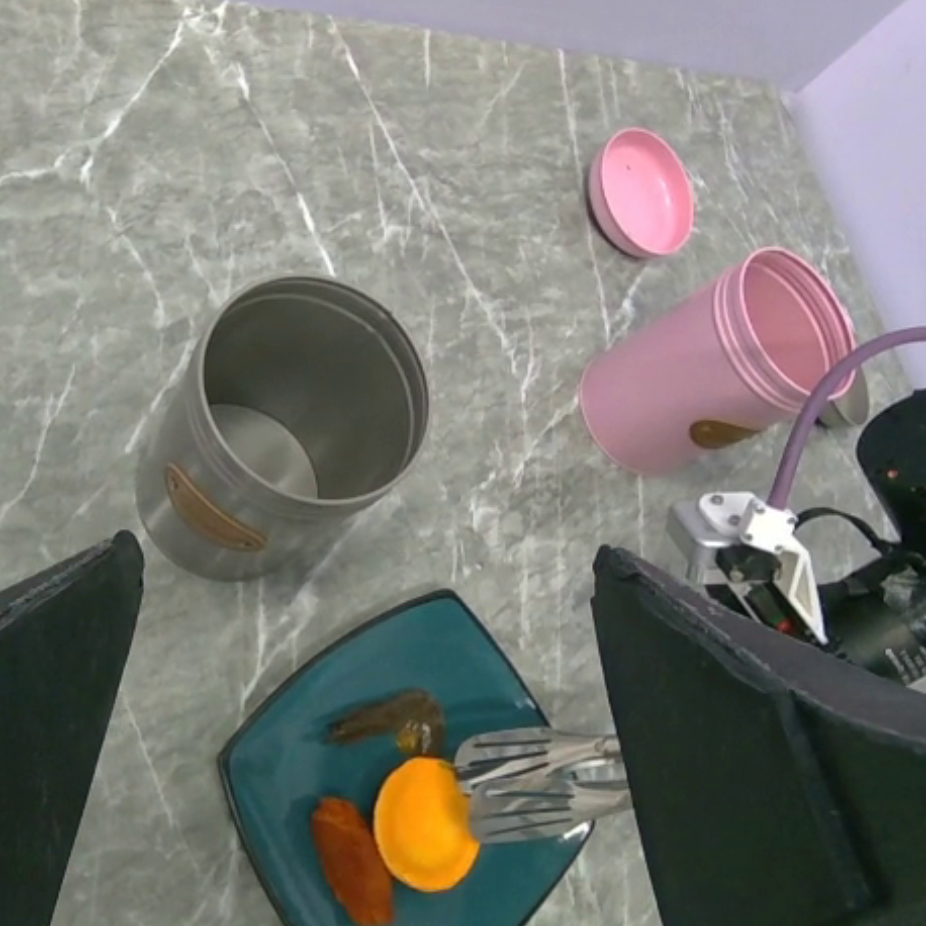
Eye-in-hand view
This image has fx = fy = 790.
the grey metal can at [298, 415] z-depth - 17.7 inches
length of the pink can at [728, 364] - 7.2 inches
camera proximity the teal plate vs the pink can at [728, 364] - The teal plate
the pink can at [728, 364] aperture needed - 3.9 inches
